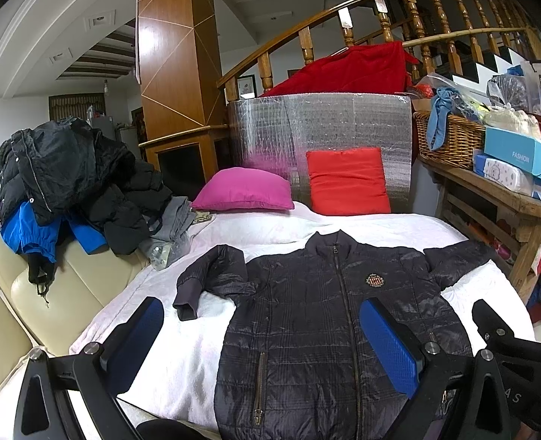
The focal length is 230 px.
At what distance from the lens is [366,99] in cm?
103.9

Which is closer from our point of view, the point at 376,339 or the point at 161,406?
the point at 376,339

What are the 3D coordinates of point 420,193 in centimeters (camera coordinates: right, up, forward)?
(92.9, 17.7, 120.7)

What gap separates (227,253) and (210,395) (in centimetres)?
42.4

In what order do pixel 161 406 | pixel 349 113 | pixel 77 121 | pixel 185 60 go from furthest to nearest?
pixel 349 113 → pixel 185 60 → pixel 77 121 → pixel 161 406

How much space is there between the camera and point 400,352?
2.60 inches

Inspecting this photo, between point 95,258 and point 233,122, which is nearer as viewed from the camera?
point 95,258

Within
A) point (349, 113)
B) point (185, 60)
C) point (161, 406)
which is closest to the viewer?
point (161, 406)

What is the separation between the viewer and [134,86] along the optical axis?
3.61 metres

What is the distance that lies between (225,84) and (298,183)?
74.6cm

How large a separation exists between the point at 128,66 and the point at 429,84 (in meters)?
5.03

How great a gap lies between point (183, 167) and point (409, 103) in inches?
50.53

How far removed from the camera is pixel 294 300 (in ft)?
1.71

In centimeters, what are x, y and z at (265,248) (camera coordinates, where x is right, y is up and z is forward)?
(-2.0, -10.2, 83.0)

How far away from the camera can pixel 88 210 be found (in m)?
0.55

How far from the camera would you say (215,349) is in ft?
1.38

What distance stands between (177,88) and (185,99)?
8.7 centimetres

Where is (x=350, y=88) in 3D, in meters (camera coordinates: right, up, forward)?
(0.437, 0.717, 1.052)

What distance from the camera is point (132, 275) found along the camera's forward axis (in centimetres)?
69.7

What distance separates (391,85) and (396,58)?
19.0 cm

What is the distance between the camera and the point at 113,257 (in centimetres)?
63.9

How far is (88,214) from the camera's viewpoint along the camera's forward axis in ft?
1.80

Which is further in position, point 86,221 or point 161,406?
point 86,221
